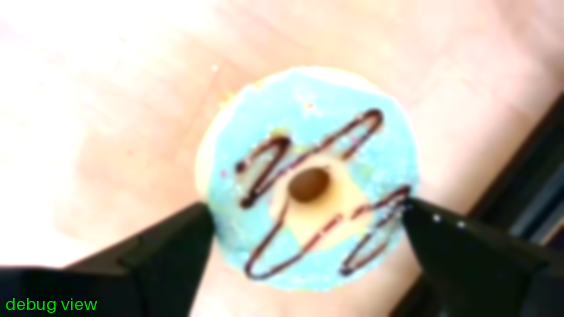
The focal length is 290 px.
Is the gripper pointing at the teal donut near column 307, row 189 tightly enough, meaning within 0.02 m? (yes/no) Yes
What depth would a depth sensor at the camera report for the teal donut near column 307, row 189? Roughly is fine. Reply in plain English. 0.11 m or so.
